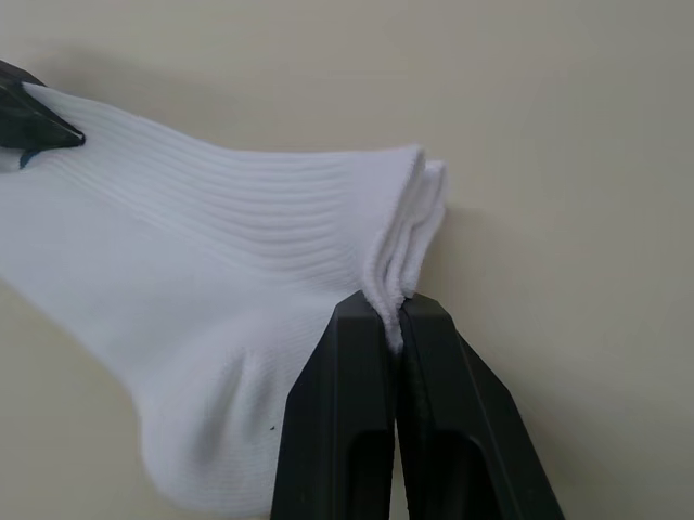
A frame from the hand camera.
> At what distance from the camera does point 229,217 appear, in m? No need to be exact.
0.14 meters from the camera.
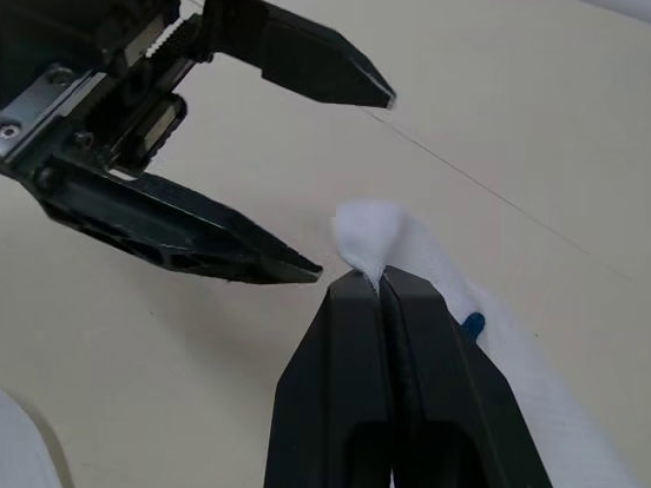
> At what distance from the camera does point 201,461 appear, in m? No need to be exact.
0.18 meters from the camera.
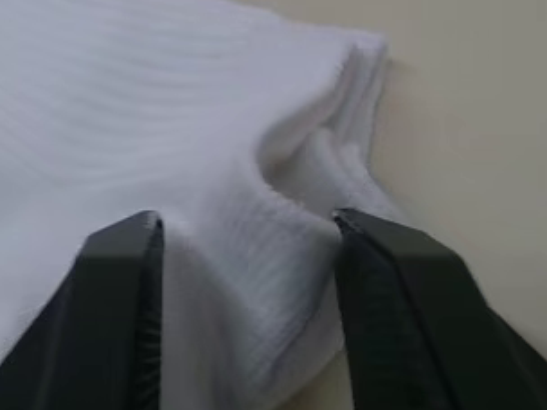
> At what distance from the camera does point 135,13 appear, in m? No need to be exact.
0.13 meters from the camera.
